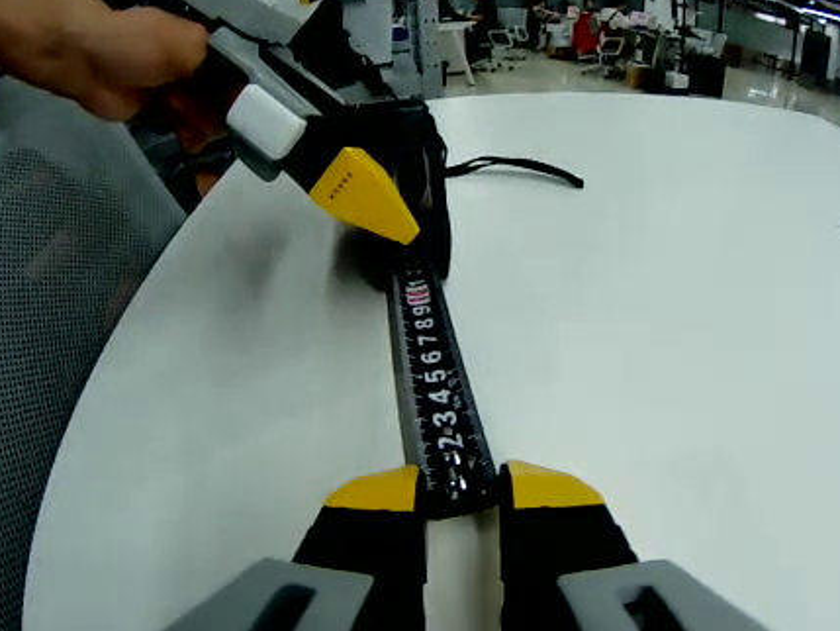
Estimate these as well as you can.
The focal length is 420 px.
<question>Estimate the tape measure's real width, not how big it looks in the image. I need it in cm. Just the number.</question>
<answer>2.6</answer>
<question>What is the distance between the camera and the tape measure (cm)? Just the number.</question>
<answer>12.7</answer>
